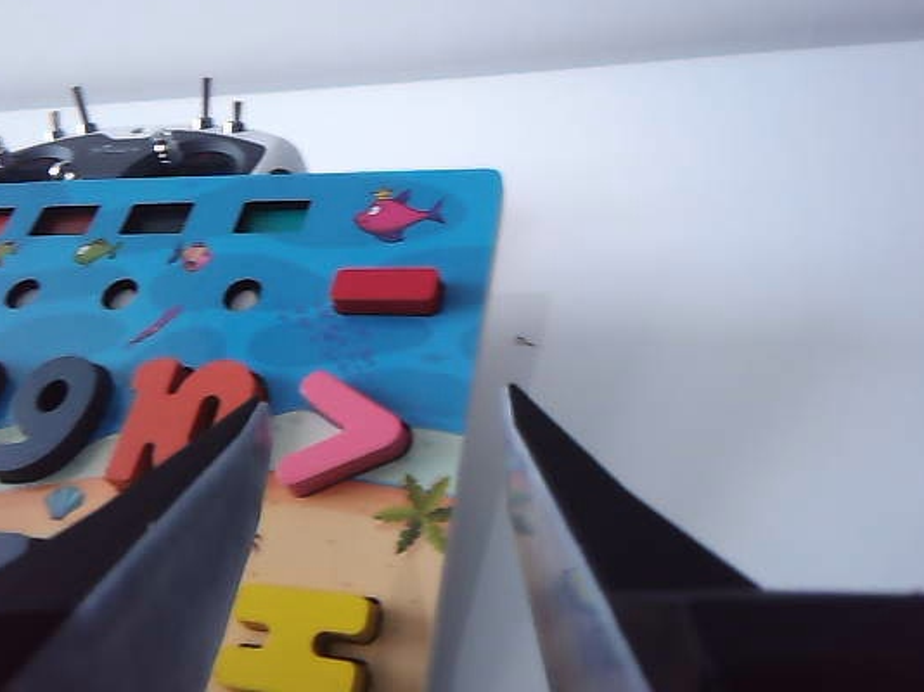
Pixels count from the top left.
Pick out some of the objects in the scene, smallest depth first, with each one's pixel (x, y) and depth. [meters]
- yellow puzzle piece: [296, 621]; 0.178 m
- pink puzzle piece: [371, 436]; 0.200 m
- red letter piece: [173, 403]; 0.219 m
- red letter piece: [390, 289]; 0.229 m

